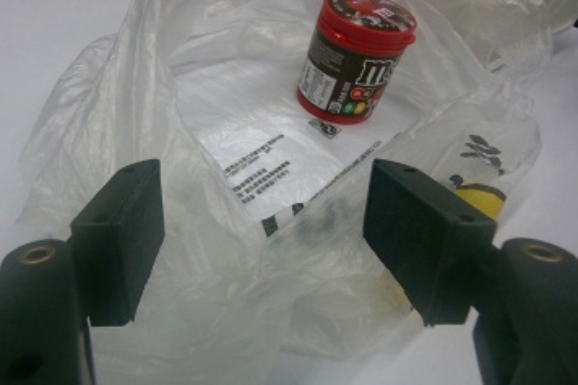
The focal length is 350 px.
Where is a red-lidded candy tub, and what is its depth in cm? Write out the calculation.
Location: (356, 57)
Edges: (309, 46), (393, 71)
Apparent size = sqrt((393 - 309)**2 + (71 - 46)**2) = 88 px
Actual size ~ 6.0 cm
Depth = focal length * actual size / apparent size = 350 * 6.0 / 88 = 23.9 cm
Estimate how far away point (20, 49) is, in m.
0.285
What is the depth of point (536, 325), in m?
0.055
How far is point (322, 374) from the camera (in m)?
0.155
